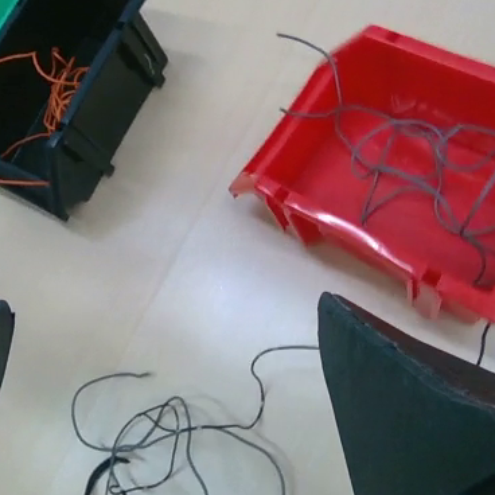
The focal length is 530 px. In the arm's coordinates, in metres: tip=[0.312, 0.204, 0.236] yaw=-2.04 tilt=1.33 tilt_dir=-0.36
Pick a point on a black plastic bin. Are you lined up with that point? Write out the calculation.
Black plastic bin: at (85, 18)
Where the gripper would land, going straight down: (307, 402)
Offset right in the image ~ -0.154 m
Offset up in the image ~ 0.335 m
Image right, in the arm's axes = (cos(yaw), sin(yaw)) = (cos(-2.04), sin(-2.04)) = (-0.452, -0.892)
Image up, in the arm's axes = (-sin(yaw), cos(yaw)) = (0.892, -0.452)
Move = offset right * image right + offset up * image up = -0.154 * (-0.452, -0.892) + 0.335 * (0.892, -0.452) = (0.368, -0.014) m
New position = tip + move = (0.312, 0.204) + (0.368, -0.014) = (0.680, 0.190) m
Length of the move = sqrt(0.368**2 + (-0.014)**2) = 0.368 m
Lined up (within 0.02 m)? 0.368 >= 0.02, so no
